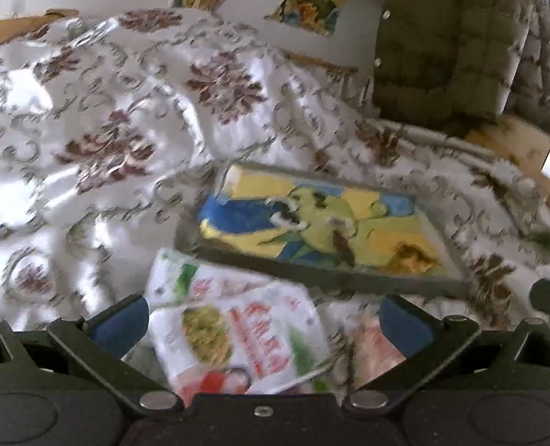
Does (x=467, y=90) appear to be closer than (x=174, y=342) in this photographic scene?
No

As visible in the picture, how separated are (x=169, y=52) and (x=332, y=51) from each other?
664 millimetres

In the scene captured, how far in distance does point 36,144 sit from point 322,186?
480 millimetres

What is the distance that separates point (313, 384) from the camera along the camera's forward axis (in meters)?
0.306

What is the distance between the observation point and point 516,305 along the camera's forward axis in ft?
1.301

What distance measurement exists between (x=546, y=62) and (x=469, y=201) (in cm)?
54.0

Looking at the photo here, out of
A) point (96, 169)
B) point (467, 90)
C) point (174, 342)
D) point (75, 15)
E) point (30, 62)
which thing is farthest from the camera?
point (75, 15)

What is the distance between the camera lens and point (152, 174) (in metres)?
0.524

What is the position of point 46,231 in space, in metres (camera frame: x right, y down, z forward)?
(-0.245, 0.011, 0.329)

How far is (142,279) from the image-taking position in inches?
13.95

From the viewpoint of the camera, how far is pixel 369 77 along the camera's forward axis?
3.373 feet

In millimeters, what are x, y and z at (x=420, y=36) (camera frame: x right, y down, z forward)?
(373, -468, 761)

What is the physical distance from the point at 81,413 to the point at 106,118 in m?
0.584

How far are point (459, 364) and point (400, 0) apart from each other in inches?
38.77

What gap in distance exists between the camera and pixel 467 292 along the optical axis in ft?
1.409

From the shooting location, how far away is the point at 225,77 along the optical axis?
681 mm

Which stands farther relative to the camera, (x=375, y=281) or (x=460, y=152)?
(x=460, y=152)

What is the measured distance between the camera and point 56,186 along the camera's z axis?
0.395m

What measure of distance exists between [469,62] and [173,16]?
72.2cm

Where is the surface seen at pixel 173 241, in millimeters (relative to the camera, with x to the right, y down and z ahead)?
(-124, 23, 426)

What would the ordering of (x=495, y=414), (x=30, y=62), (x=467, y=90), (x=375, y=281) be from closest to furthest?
(x=495, y=414) → (x=375, y=281) → (x=30, y=62) → (x=467, y=90)

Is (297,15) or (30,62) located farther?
(297,15)

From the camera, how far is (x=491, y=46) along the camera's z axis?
0.618 meters
